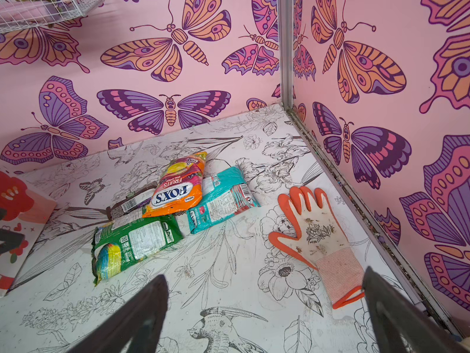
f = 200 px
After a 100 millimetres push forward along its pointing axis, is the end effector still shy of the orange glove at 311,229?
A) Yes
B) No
A)
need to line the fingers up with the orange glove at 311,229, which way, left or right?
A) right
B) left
A)
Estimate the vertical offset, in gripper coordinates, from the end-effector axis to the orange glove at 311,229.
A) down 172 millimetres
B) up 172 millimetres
A)
